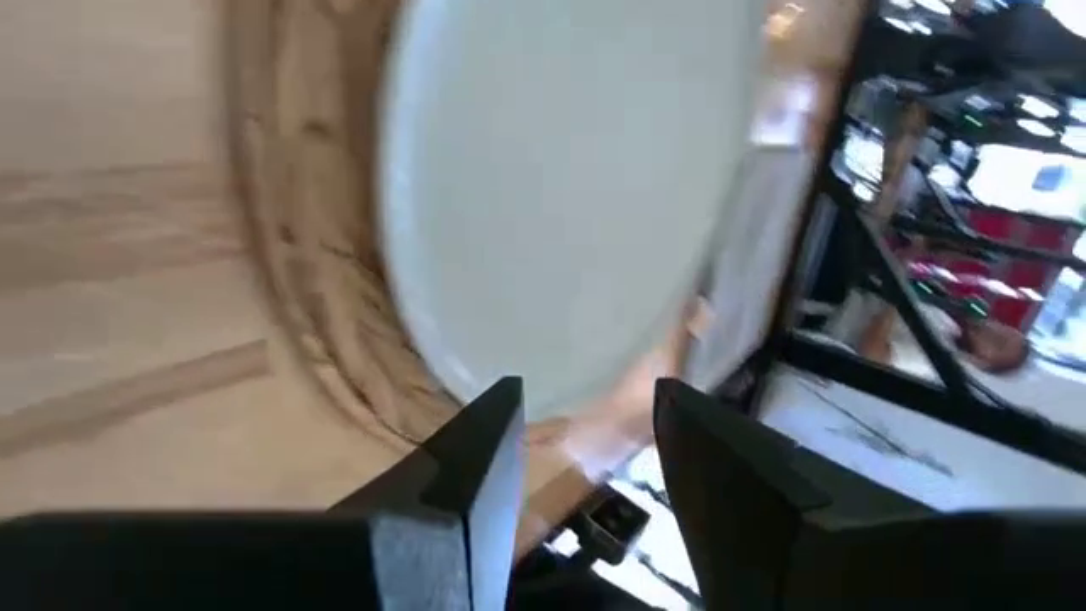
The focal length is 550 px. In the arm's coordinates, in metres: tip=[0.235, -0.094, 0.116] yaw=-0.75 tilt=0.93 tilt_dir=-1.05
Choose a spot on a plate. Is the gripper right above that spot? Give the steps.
Plate: at (567, 112)
Where the gripper would land: (295, 251)
Error right in the image ≈ 0.127 m
Error up in the image ≈ 0.016 m
Image right, in the arm's axes = (cos(yaw), sin(yaw)) = (cos(-0.75), sin(-0.75)) = (0.732, -0.682)
Image up, in the arm's axes = (-sin(yaw), cos(yaw)) = (0.682, 0.732)
Move = error right × image right + error up × image up = 0.127 × (0.732, -0.682) + 0.016 × (0.682, 0.732) = (0.104, -0.075) m
New position = tip + move = (0.235, -0.094) + (0.104, -0.075) = (0.339, -0.169) m
Length of the move = √(0.104² + (-0.075)²) = 0.128 m
Lined up (within 0.02 m)? 0.128 ≥ 0.02, so no
